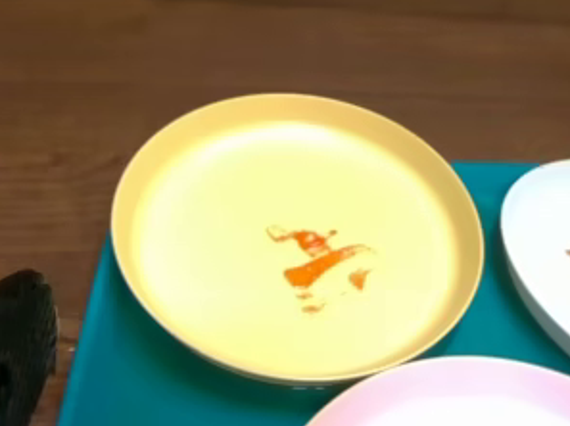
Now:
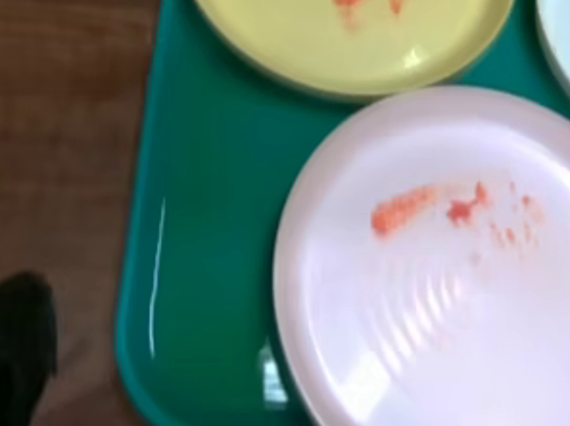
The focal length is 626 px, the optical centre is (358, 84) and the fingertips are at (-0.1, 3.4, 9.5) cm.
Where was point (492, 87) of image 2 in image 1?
[480, 354]
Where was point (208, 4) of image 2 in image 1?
[148, 301]
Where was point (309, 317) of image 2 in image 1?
out of view
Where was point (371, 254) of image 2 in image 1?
out of view
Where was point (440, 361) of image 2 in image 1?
out of view
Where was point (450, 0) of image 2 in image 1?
[416, 270]
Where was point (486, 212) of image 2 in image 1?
out of view
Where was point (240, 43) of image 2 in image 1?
[188, 338]
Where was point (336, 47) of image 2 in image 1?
[296, 329]
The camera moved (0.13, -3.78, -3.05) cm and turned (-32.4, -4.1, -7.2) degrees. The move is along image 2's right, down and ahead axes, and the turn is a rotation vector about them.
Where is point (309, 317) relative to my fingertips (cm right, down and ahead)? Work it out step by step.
Same point in image 1: out of view, so can't triangulate
Estimated depth ≈ 26.3 cm
Right of the camera = (x - centre x) × depth / focal length = (309 - 358) × 26.3 / 626 = -2.1 cm
Down from the camera = (y - centre y) × depth / focal length = (317 - 84) × 26.3 / 626 = 9.8 cm
Offset = (right, down, depth) - fingertips = (-2.1, 9.8, 26.3) - (-0.1, 3.4, 9.5) = (-2.0, 6.4, 16.8) cm
Between the fingers? no
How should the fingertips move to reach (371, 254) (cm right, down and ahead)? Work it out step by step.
Same point in image 1: out of view, so can't triangulate
Estimated depth ≈ 28.0 cm
Right of the camera = (x - centre x) × depth / focal length = (371 - 358) × 28.0 / 626 = 0.6 cm
Down from the camera = (y - centre y) × depth / focal length = (254 - 84) × 28.0 / 626 = 7.6 cm
Offset = (right, down, depth) - fingertips = (0.6, 7.6, 28.0) - (-0.1, 3.4, 9.5) = (0.7, 4.2, 18.5) cm
Between the fingers? no
